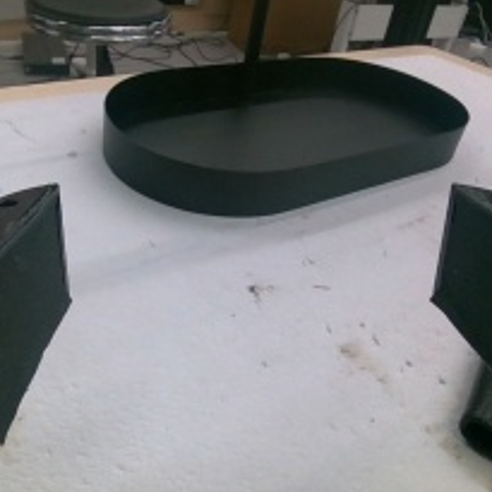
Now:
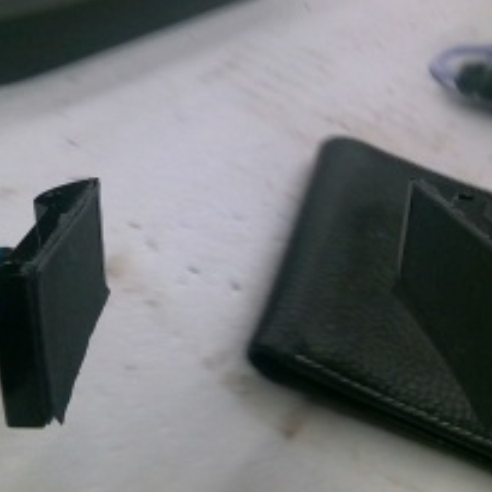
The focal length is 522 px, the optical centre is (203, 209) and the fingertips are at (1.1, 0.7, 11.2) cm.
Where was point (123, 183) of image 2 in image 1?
[350, 294]
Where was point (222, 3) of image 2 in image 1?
[408, 174]
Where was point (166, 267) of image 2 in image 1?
[388, 357]
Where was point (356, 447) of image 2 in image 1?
out of view
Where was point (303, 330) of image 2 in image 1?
out of view
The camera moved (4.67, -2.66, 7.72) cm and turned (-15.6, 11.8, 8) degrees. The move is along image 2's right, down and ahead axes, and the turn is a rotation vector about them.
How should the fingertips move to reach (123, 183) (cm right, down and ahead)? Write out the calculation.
Same point in image 1: (350, 294)
Lens distortion: small
Corrected for the turn = (350, 294) rotated by (15.6, -11.8, -8) degrees = (238, 137)
Shift in x = 238 − 123 = 115 px
Pixels from centre = 238 − 203 = 35 px
Depth = (focal length × move right − pixels from centre × move ahead) ÷ shift = (522 × 4.67 − 35 × 7.72) ÷ 115 = (2437.74 − 270.2) ÷ 115 = 2167.54 ÷ 115 = 18.8 cm
Right of the camera = (x − centre x) × depth ÷ focal length = (123 − 203) × 18.8 ÷ 522 = -2.9 cm
Down from the camera = (y − centre y) × depth ÷ focal length = (183 − 209) × 18.8 ÷ 522 = -0.9 cm
Offset = (right, down, depth) − fingertips = (-2.9, -0.9, 18.8) − (1.1, 0.7, 11.2) = (-4.0, -1.6, 7.6) cm
Would the fingertips close on that exact spot? no
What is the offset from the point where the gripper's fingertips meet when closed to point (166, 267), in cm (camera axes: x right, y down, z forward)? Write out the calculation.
Same point in image 1: (388, 357)
Lens distortion: small
Corrected for the turn = (388, 357) rotated by (15.6, -11.8, -8) degrees = (277, 190)
Shift in x = 277 − 166 = 111 px
Pixels from centre = 277 − 203 = 74 px
Depth = (focal length × move right − pixels from centre × move ahead) ÷ shift = (522 × 4.67 − 74 × 7.72) ÷ 111 = (2437.74 − 571.28) ÷ 111 = 1866.46 ÷ 111 = 16.8 cm
Right of the camera = (x − centre x) × depth ÷ focal length = (166 − 203) × 16.8 ÷ 522 = -1.2 cm
Down from the camera = (y − centre y) × depth ÷ focal length = (267 − 209) × 16.8 ÷ 522 = 1.9 cm
Offset = (right, down, depth) − fingertips = (-1.2, 1.9, 16.8) − (1.1, 0.7, 11.2) = (-2.3, 1.2, 5.6) cm
Would the fingertips close on that exact spot? no
